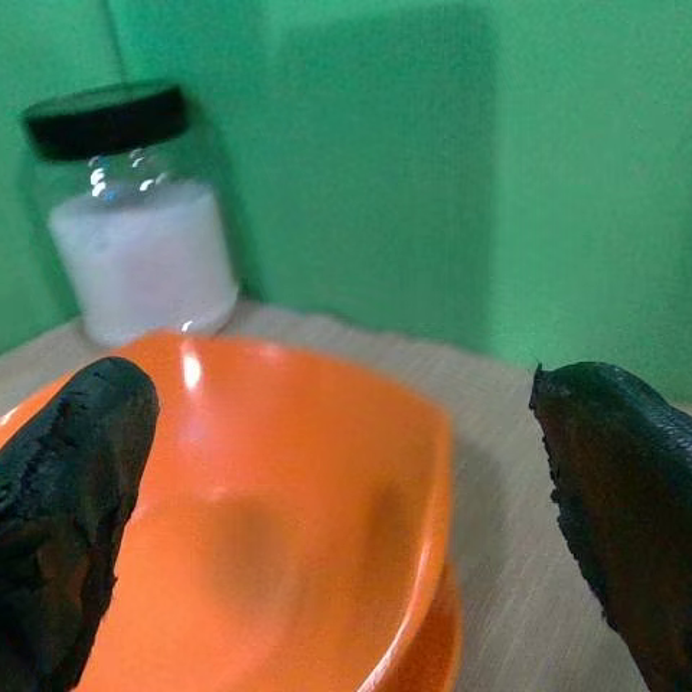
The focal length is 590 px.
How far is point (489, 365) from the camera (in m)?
0.321
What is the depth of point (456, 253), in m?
0.302
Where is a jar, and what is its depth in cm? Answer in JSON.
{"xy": [124, 191], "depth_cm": 33.0}
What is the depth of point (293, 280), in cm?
39.7
